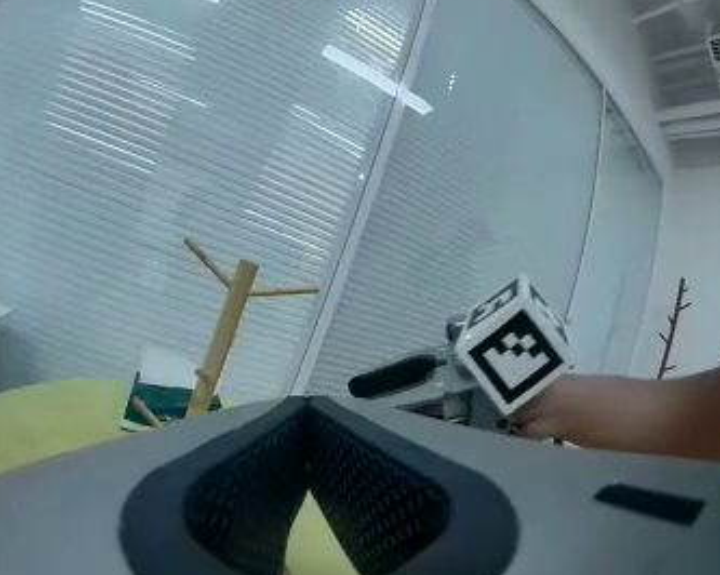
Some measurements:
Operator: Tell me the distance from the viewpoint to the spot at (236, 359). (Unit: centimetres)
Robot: 74 centimetres
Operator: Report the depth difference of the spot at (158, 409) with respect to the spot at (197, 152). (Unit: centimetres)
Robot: -16 centimetres
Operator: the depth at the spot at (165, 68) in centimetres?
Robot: 53 centimetres
